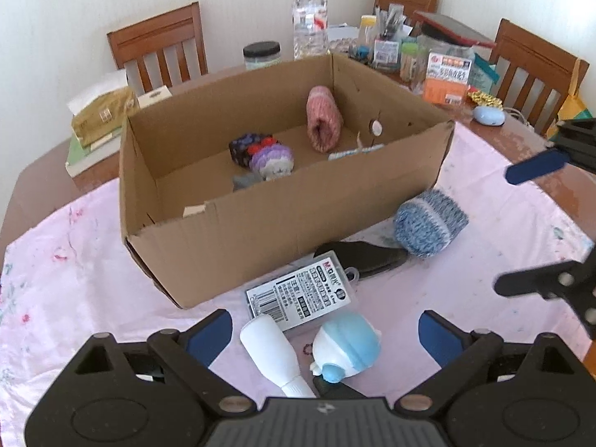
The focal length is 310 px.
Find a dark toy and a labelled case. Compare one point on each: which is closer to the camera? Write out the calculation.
Dark toy: pixel (247, 149), depth ≈ 35.1 cm
Labelled case: pixel (302, 291), depth ≈ 24.7 cm
Comparison: 24.7 < 35.1
Closer: labelled case
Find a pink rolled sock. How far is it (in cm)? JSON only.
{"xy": [324, 120], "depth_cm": 35.8}
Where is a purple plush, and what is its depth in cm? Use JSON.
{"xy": [273, 161], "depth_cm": 32.9}
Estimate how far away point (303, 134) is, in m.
0.415
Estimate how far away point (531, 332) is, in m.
0.233
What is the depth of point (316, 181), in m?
0.215
